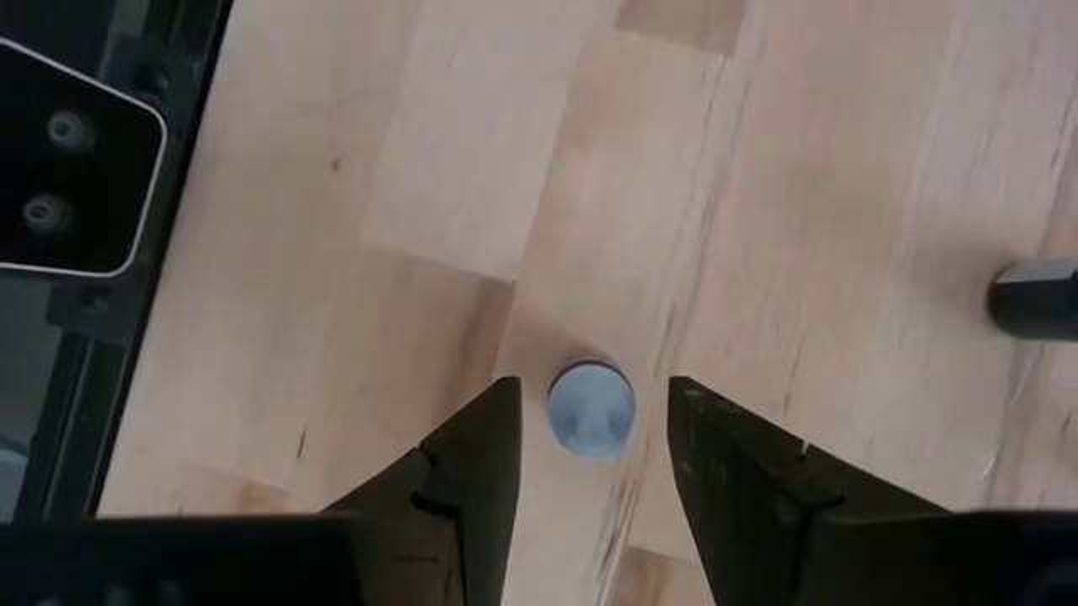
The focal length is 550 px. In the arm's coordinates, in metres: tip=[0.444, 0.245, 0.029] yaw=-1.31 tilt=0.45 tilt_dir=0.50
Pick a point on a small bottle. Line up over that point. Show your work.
Small bottle: pixel (1035, 288)
Spot straight below the gripper: (601, 395)
Offset right in the image ~ 0.095 m
Offset up in the image ~ 0.022 m
Image right, in the arm's axes = (cos(yaw), sin(yaw)) = (cos(-1.31), sin(-1.31)) = (0.258, -0.966)
Image up, in the arm's axes = (-sin(yaw), cos(yaw)) = (0.966, 0.258)
Move = offset right * image right + offset up * image up = 0.095 * (0.258, -0.966) + 0.022 * (0.966, 0.258) = (0.046, -0.086) m
New position = tip + move = (0.444, 0.245) + (0.046, -0.086) = (0.490, 0.159) m
Distance to move = sqrt(0.046**2 + (-0.086)**2) = 0.098 m
Already lined up (within 0.02 m)? 0.098 >= 0.02, so no
